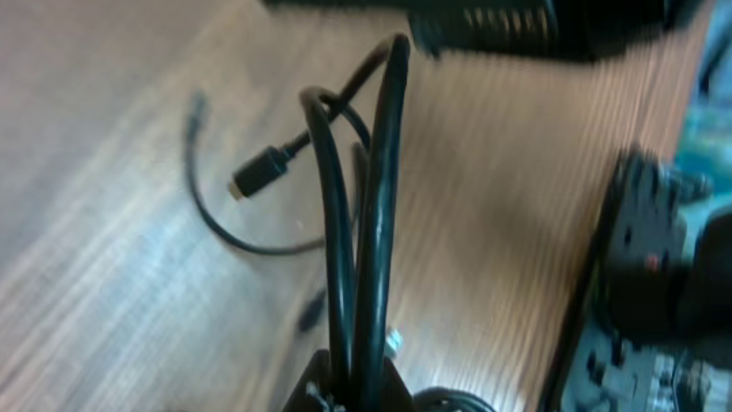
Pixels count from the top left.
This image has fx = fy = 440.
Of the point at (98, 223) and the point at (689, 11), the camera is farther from the point at (98, 223).
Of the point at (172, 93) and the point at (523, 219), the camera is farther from the point at (523, 219).
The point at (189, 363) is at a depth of 0.275 m.
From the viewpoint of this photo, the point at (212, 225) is 0.300 m away.
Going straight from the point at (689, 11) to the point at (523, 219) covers 0.262 m.
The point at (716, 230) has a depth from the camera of 0.254 m.
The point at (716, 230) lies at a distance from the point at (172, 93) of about 0.358 m.
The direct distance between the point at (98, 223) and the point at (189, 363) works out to 0.107 m.
